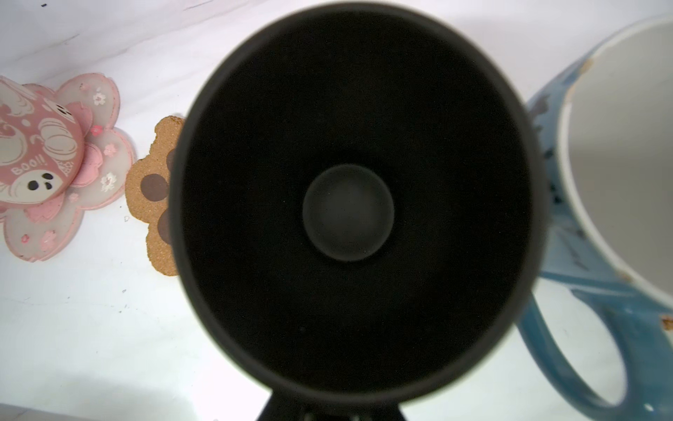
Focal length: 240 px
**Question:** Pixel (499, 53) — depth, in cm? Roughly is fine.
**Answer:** About 19 centimeters.

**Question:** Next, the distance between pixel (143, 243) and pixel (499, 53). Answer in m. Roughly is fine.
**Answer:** About 0.32 meters, straight-line.

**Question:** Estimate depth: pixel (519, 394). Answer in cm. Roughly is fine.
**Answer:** 15 centimeters, roughly.

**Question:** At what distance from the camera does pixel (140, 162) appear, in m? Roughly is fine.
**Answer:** Roughly 0.19 meters.

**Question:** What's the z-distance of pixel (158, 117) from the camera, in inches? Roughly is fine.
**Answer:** I'd say 8 inches.

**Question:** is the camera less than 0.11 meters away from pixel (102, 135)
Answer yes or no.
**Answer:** No

